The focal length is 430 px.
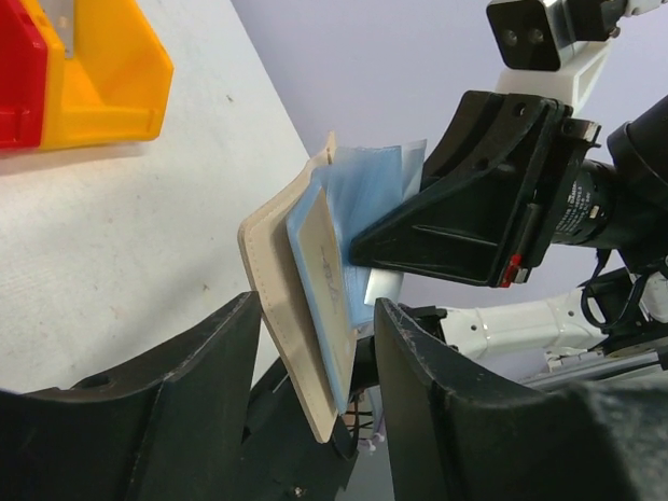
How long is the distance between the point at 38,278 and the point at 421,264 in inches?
9.57

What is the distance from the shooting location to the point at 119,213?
34.7 centimetres

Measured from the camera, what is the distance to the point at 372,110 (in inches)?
29.90

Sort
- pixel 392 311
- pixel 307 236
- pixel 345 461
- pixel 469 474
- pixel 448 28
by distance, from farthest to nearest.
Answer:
1. pixel 448 28
2. pixel 345 461
3. pixel 307 236
4. pixel 392 311
5. pixel 469 474

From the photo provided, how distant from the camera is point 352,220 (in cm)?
21.0

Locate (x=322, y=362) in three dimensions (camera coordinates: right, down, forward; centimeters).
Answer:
(-0.5, 4.8, 17.9)

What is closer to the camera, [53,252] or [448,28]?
[53,252]

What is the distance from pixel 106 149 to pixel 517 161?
32.9 centimetres

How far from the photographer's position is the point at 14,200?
27.7 centimetres

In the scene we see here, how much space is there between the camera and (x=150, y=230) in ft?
1.218

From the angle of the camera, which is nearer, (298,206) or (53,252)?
(298,206)

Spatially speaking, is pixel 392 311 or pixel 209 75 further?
pixel 209 75

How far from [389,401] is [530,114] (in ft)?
0.531

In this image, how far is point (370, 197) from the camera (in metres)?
0.208

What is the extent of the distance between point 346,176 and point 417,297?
0.651 m

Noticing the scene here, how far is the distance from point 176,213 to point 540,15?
0.334 metres

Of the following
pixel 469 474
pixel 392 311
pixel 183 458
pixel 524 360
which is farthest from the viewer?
pixel 524 360

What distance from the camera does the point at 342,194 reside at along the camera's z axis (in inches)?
7.99

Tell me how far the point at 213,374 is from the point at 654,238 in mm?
305

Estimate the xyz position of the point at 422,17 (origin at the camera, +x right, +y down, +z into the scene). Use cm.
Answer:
(14.8, -38.7, 70.6)

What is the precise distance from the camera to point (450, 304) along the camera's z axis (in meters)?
0.807

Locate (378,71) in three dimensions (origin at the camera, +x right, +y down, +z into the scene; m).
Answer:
(0.078, -0.312, 0.743)

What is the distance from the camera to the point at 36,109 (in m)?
0.258
